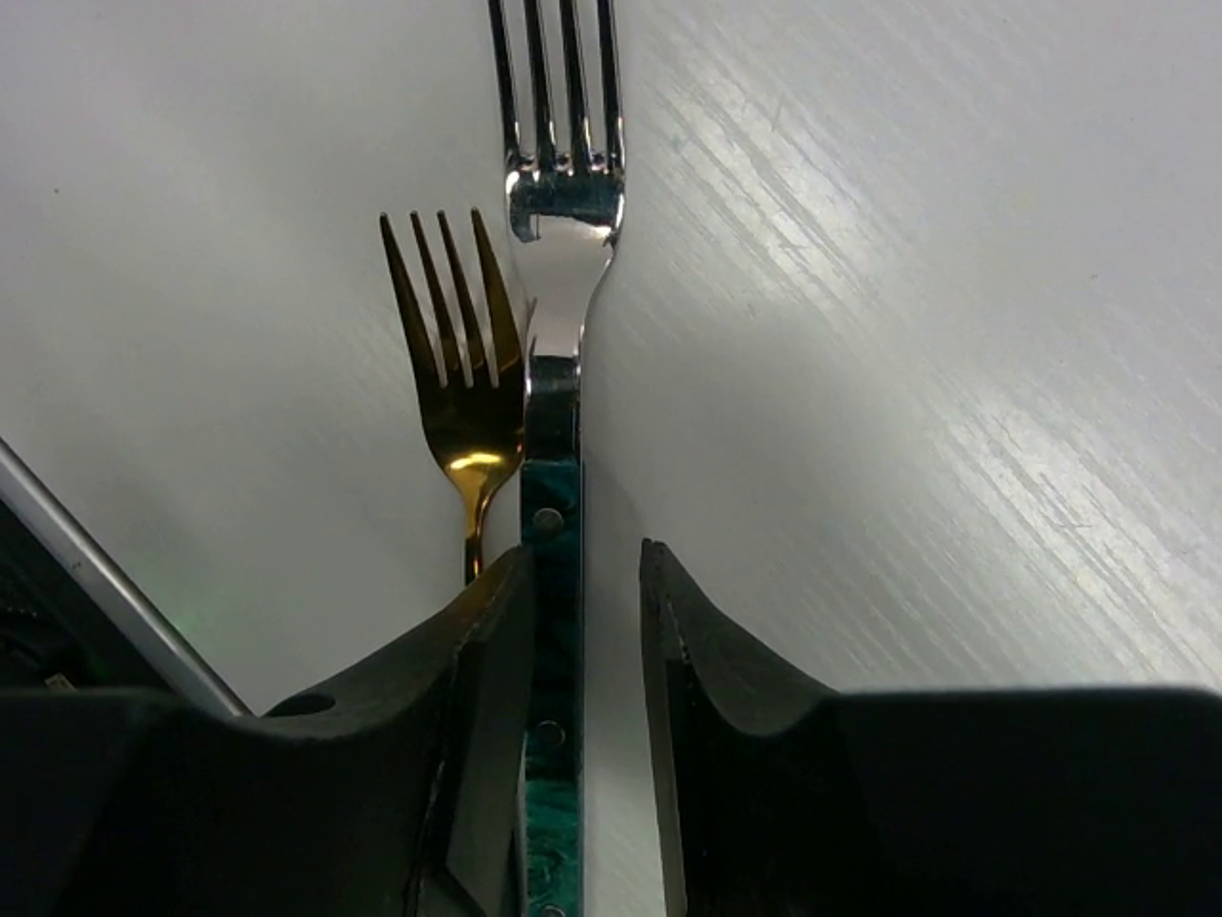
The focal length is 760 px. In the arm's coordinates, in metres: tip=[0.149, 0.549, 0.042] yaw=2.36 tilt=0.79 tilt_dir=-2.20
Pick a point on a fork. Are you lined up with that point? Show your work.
Fork: at (468, 415)
Spot straight below the gripper: (598, 550)
Gap right in the image ≈ -0.025 m
Gap up in the image ≈ 0.028 m
Image right, in the arm's axes = (cos(yaw), sin(yaw)) = (cos(2.36), sin(2.36)) = (-0.710, 0.704)
Image up, in the arm's axes = (-sin(yaw), cos(yaw)) = (-0.704, -0.710)
Move = gap right · image right + gap up · image up = -0.025 · (-0.710, 0.704) + 0.028 · (-0.704, -0.710) = (-0.002, -0.037) m
Goal = tip + move = (0.149, 0.549) + (-0.002, -0.037) = (0.147, 0.512) m
Distance to move = √((-0.002)² + (-0.037)²) = 0.037 m
Lined up (within 0.02 m)? 0.037 ≥ 0.02, so no
